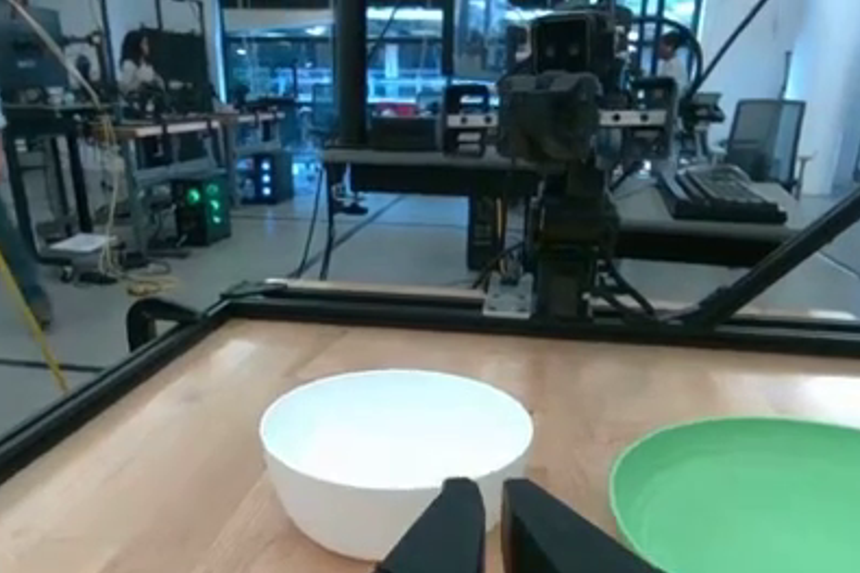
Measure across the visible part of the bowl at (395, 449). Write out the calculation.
True span ≈ 15.8 cm
Edge pixels: (273, 491), (530, 417)
Apparent span = √((530 - 273)² + (491 - 417)²) = 267 px
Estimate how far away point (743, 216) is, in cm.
106.5
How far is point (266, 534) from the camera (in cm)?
41.1
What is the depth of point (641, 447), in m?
0.430
